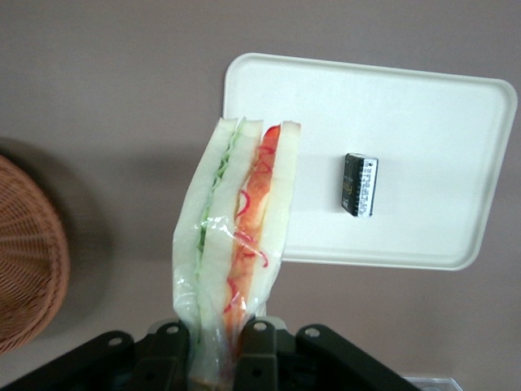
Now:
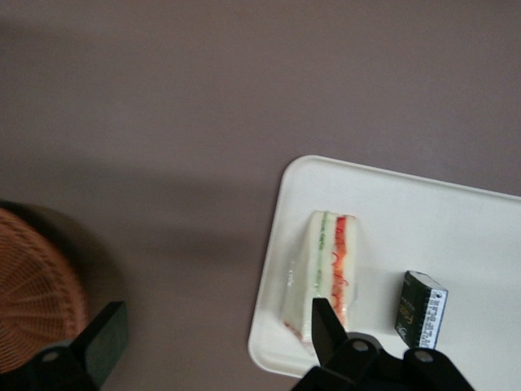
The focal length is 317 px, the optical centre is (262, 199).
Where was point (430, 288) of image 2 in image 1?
[363, 159]
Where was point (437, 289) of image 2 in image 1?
[369, 159]
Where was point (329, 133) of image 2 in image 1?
[263, 31]
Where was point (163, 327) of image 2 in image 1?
[137, 235]
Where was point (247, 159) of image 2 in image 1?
[189, 65]
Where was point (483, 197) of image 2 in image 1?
[407, 77]
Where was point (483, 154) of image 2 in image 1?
[405, 36]
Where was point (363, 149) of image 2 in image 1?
[297, 43]
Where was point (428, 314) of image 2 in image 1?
[363, 182]
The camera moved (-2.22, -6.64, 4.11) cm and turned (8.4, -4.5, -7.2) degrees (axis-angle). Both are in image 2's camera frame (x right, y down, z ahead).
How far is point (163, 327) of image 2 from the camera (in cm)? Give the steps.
Same point in image 1: (137, 235)
Lens distortion: small
With the camera's turn undone = (137, 235) rotated by (-8.4, 4.5, 7.2) degrees = (156, 267)
Parallax in y = 267 − 327 = -60 px
Pixels from centre = 267 − 199 = 68 px
Depth = (focal length × move down − pixels from centre × move ahead) ÷ parallax = (317 × (-6.64) − 68 × 4.11) ÷ (-60) = (-2104.88 − 279.48) ÷ (-60) = -2384.36 ÷ (-60) = 39.7 cm
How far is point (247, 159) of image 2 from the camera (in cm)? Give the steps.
Same point in image 1: (189, 65)
Lens distortion: small
With the camera's turn undone = (189, 65) rotated by (-8.4, 4.5, 7.2) degrees = (231, 112)
Parallax in y = 112 − 159 = -47 px
Pixels from centre = 112 − 199 = -87 px
Depth = (focal length × move down − pixels from centre × move ahead) ÷ parallax = (317 × (-6.64) − (-87) × 4.11) ÷ (-47) = (-2104.88 − (-357.57)) ÷ (-47) = -1747.31 ÷ (-47) = 37.2 cm
